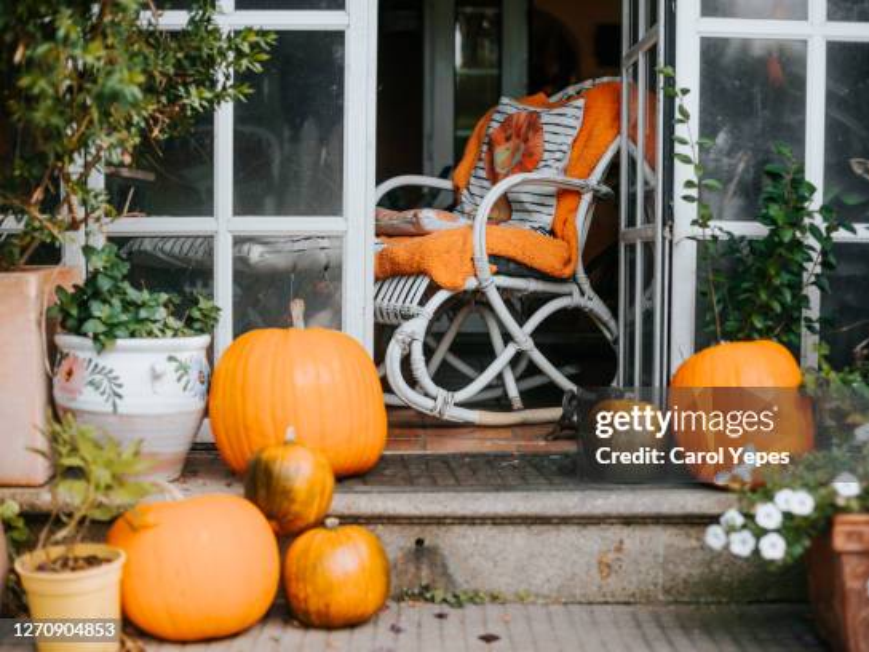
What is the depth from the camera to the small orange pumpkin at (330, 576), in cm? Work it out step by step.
Opposite edges: (282, 575), (390, 575)
Real size parallel to the image plane: about 22.8 cm
Size in pixels = 390 - 282 = 108 px
Focal length: about 1190 px
Distance = focal length * real size / size in pixels = 1190 * 22.8 / 108 = 251.2 cm
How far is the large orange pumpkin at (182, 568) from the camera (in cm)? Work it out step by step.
Opposite edges: (106, 541), (278, 542)
Real size parallel to the image plane: about 34.9 cm
Size in pixels = sqrt((278 - 106)^2 + (542 - 541)^2) = 172 px
Distance = focal length * real size / size in pixels = 1190 * 34.9 / 172 = 241.5 cm
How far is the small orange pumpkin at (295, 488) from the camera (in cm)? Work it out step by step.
Opposite edges: (261, 448), (323, 520)
Real size parallel to the image plane: about 20.3 cm
Size in pixels = sqrt((323 - 261)^2 + (520 - 448)^2) = 95 px
Distance = focal length * real size / size in pixels = 1190 * 20.3 / 95 = 254.3 cm
